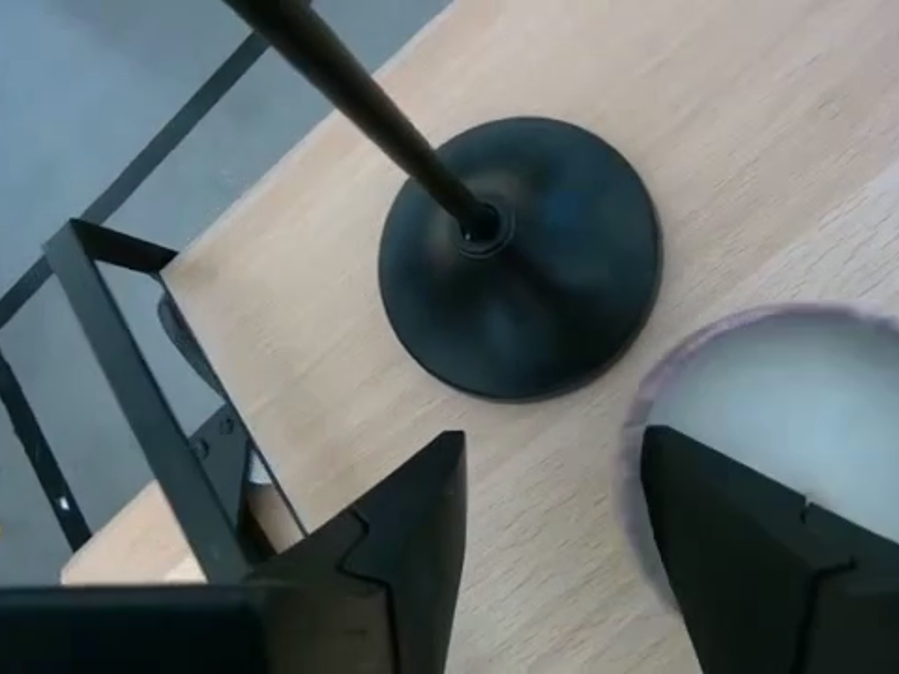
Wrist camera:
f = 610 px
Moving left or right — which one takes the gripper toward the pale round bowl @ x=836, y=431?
right
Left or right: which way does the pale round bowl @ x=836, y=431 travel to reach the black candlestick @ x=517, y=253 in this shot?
left
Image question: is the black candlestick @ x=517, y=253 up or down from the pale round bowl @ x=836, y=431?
up
